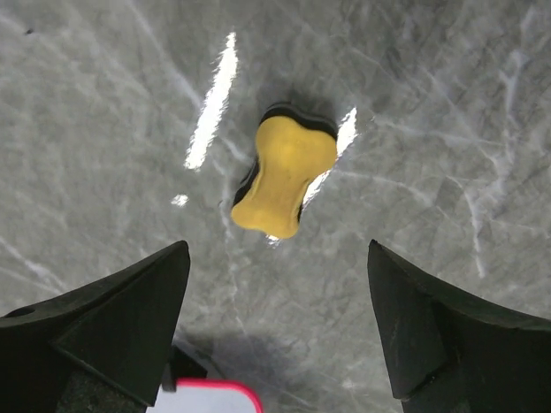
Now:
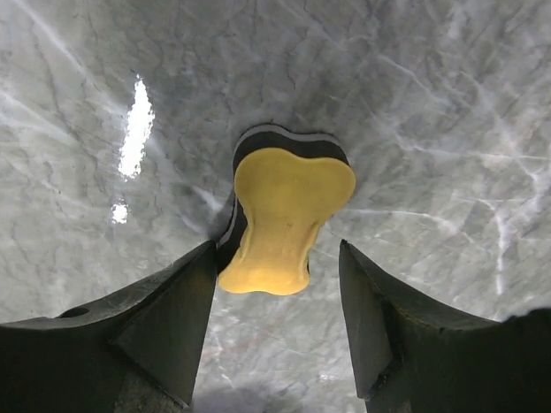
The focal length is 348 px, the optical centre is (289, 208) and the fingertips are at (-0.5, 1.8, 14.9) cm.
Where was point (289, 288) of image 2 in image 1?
[282, 232]
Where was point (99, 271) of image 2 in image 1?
[152, 198]
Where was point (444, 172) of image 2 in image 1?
[413, 146]
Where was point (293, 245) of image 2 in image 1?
[289, 195]
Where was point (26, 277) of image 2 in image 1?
[104, 196]
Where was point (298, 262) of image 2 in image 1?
[291, 210]
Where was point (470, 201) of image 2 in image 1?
[438, 176]
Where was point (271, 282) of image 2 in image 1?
[269, 224]
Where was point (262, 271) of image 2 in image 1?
[264, 213]
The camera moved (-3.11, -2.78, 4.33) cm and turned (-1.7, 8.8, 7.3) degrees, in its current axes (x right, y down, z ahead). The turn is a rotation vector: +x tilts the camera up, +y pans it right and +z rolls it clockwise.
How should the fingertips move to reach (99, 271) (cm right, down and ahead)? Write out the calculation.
Match in image 1: (152, 198)
Lens distortion: small
With the camera's turn undone = (152, 198) rotated by (1.7, -8.8, -7.3) degrees = (85, 209)
Parallax in y = 209 − 271 = -62 px
Pixels from centre = 209 − 208 = 1 px
Depth = (focal length × move down − pixels from centre × move ahead) / parallax = (348 × (-2.78) − 1 × 4.33) / (-62) = (-967.44 − 4.33) / (-62) = -971.77 / (-62) = 15.7 cm
Right of the camera = (x − centre x) × depth / focal length = (99 − 289) × 15.7 / 348 = -8.6 cm
Down from the camera = (y − centre y) × depth / focal length = (271 − 208) × 15.7 / 348 = 2.8 cm
Offset = (right, down, depth) − fingertips = (-8.6, 2.8, 15.7) − (-0.5, 1.8, 14.9) = (-8.1, 1.0, 0.8) cm
Between the fingers? no
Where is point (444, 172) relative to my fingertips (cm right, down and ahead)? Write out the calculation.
Match in image 1: (413, 146)
Lens distortion: small
With the camera's turn undone = (413, 146) rotated by (1.7, -8.8, -7.3) degrees = (347, 127)
Parallax in x = 347 − 444 = -97 px
Pixels from centre = 347 − 289 = 58 px
Depth = (focal length × move right − pixels from centre × move ahead) / parallax = (348 × (-3.11) − 58 × 4.33) / (-97) = (-1082.28 − 251.14) / (-97) = -1333.42 / (-97) = 13.7 cm
Right of the camera = (x − centre x) × depth / focal length = (444 − 289) × 13.7 / 348 = 6.1 cm
Down from the camera = (y − centre y) × depth / focal length = (172 − 208) × 13.7 / 348 = -1.4 cm
Offset = (right, down, depth) − fingertips = (6.1, -1.4, 13.7) − (-0.5, 1.8, 14.9) = (6.6, -3.2, -1.2) cm
Between the fingers? no
